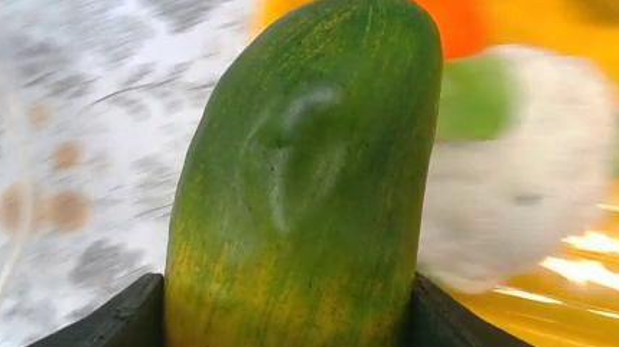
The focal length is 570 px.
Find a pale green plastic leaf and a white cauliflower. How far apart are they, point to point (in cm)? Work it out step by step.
Pale green plastic leaf: at (478, 92), depth ≈ 21.1 cm
White cauliflower: at (507, 196), depth ≈ 22.1 cm
Offset across the image ≈ 4.1 cm
Depth offset = 22.1 - 21.1 = 1.0 cm
Distance = √(offset across the image² + depth offset²) = √(4.1² + 1.0²) = 4.2 cm
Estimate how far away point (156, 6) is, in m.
0.37
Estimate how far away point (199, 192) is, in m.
0.12
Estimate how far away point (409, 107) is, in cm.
12.0
